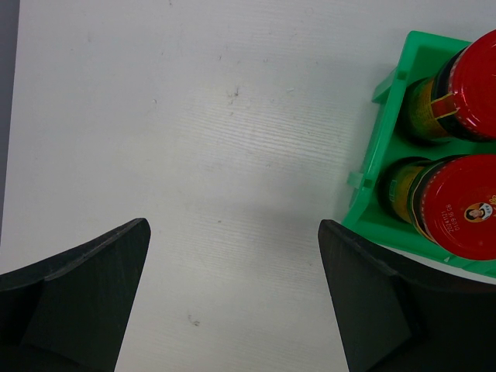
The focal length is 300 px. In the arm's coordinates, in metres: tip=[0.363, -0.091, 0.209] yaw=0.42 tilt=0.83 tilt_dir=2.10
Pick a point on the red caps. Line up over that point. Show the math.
Red caps: pixel (461, 205)
Going straight down, the gripper lands at: (261, 196)
Offset right in the image: about 0.132 m
Offset up in the image: about 0.007 m, after correcting for the viewing angle (in raw pixels, the point is below the landing spot)
Image right, in the arm's axes = (cos(yaw), sin(yaw)) = (cos(0.42), sin(0.42)) = (0.913, 0.408)
Image up, in the arm's axes = (-sin(yaw), cos(yaw)) = (-0.408, 0.913)
Move = offset right * image right + offset up * image up = 0.132 * (0.913, 0.408) + 0.007 * (-0.408, 0.913) = (0.118, 0.060) m
Goal = tip + move = (0.363, -0.091) + (0.118, 0.060) = (0.481, -0.031) m
Distance to move = sqrt(0.118^2 + 0.060^2) = 0.132 m
Already lined up (within 0.02 m)? 0.132 >= 0.02, so no
